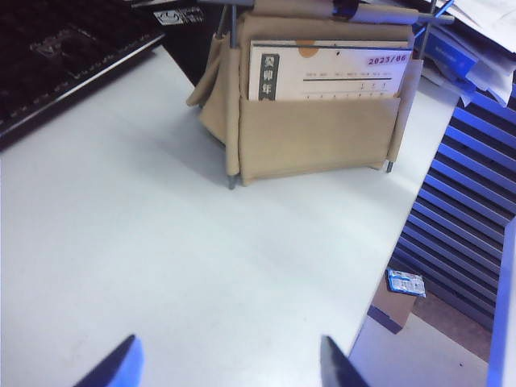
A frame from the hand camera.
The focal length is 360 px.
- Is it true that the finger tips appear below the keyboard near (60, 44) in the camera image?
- yes
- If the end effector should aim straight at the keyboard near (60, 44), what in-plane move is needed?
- 7.7 in to the left / 1.3 in up
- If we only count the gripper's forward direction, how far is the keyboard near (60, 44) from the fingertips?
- 12.7 in
